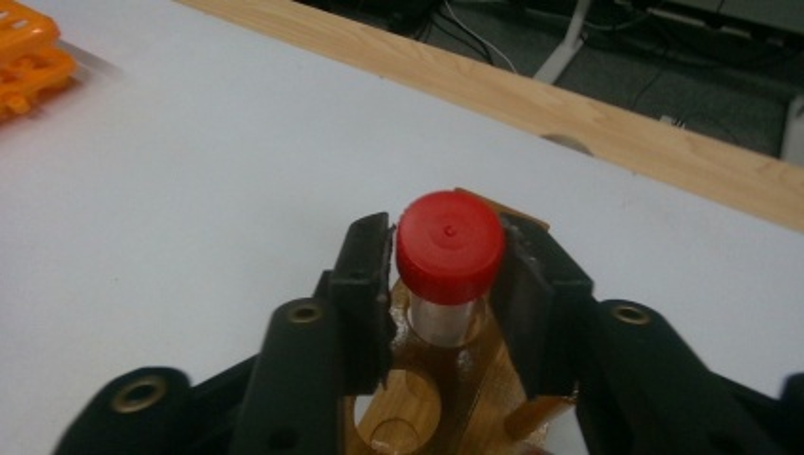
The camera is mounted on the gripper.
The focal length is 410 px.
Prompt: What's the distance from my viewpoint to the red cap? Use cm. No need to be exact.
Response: ~7 cm

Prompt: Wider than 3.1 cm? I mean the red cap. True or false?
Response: False

